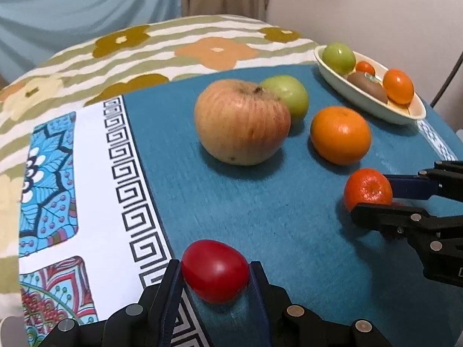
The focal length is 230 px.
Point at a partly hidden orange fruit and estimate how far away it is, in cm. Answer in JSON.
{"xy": [341, 134], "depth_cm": 16.2}
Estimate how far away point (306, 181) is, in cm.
18.4
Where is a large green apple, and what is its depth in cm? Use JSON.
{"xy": [287, 87], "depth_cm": 17.9}
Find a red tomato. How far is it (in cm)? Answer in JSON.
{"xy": [213, 268], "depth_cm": 11.3}
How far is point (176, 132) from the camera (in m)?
0.21
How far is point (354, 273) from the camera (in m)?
0.14
